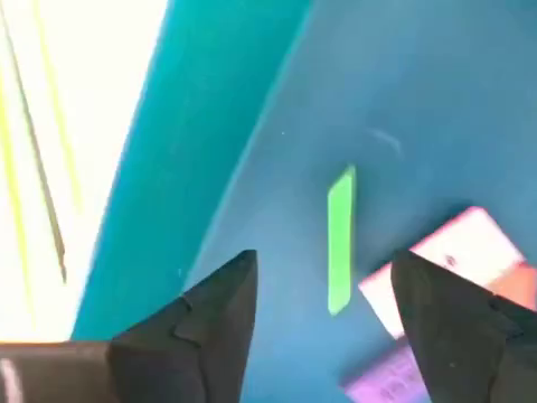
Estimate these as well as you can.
If the gripper slid straight sideways into the pink eraser located at (457, 260), which side of the pink eraser located at (457, 260), as the camera sees it, would take the hit, left or right?
Answer: Left
Printed on a clear overhead transparency and flipped over, which side of the pink eraser located at (457, 260) would the green eraser located at (341, 240) show up on, right or left?
Answer: Right
